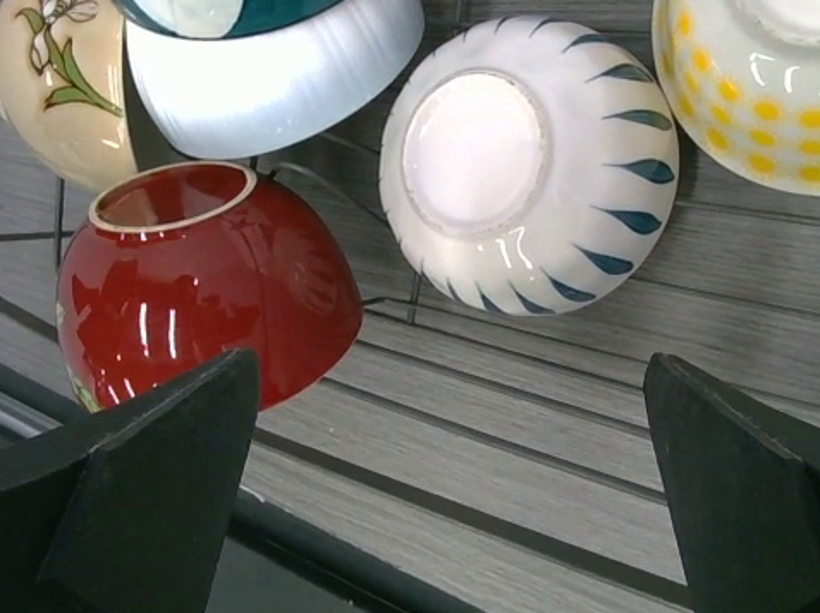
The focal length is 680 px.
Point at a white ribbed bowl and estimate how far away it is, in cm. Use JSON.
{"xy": [526, 160], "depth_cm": 21.0}
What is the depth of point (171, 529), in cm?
10.6
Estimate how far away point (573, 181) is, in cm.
20.9
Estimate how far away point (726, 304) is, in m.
0.256
